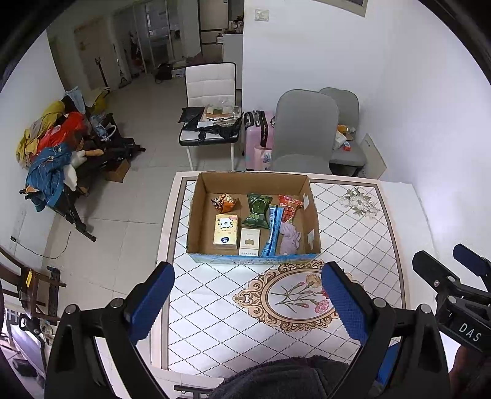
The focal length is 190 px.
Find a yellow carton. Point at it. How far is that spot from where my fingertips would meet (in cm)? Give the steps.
Where the fingertips would meet: pixel (246, 258), depth ≈ 13.1 cm
Yellow carton: pixel (226, 232), depth ≈ 51.8 cm
Forward = object depth − fingertip depth = 51.8 − 13.1 = 38.7 cm
Right of the fingertips ≈ -5.5 cm
Down from the fingertips ≈ 2.9 cm
Straight-line distance = √(forward² + right² + down²) = √(38.7² + (-5.5)² + 2.9²) = 39.2 cm
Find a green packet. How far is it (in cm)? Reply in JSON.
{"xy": [257, 210], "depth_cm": 55.9}
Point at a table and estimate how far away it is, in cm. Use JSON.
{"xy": [353, 233], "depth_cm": 58.2}
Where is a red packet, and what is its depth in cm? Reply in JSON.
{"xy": [289, 207], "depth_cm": 58.0}
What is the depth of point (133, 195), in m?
1.49
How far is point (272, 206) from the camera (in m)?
0.57
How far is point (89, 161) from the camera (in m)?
1.17
